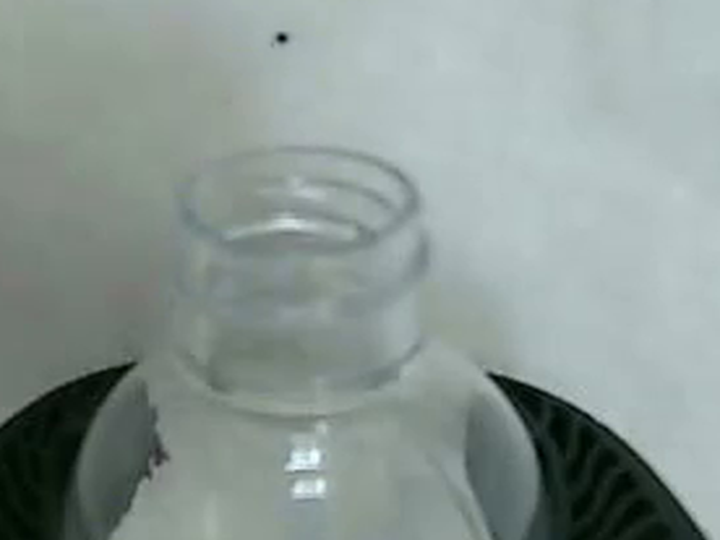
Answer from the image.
1. In this picture, how far from the camera is the surface at [400, 465] in centimeters? Format: JSON
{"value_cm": 12.5}
2. How far away does the surface at [596, 450] sit from the point where this was shot in centimeters? Format: JSON
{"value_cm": 11.7}
3. depth of the surface at [84, 79]
(Unit: centimeters) Format: JSON
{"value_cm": 11.3}
4. Where along the depth axis is the surface at [397, 374], counting from the camera in centimeters? Format: JSON
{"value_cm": 12.5}
5. Is the separation between the surface at [155, 345] and the camera under 7 centimeters? Format: JSON
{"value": false}
6. Depth reading at the surface at [298, 225] in centimeters? Format: JSON
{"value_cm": 12.1}
7. How far does the surface at [369, 436] lie from the point of view of this shot in centimeters? Format: JSON
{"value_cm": 12.5}
8. How distant is the surface at [155, 345] from the surface at [400, 465] in centimeters? Format: JSON
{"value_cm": 3.0}
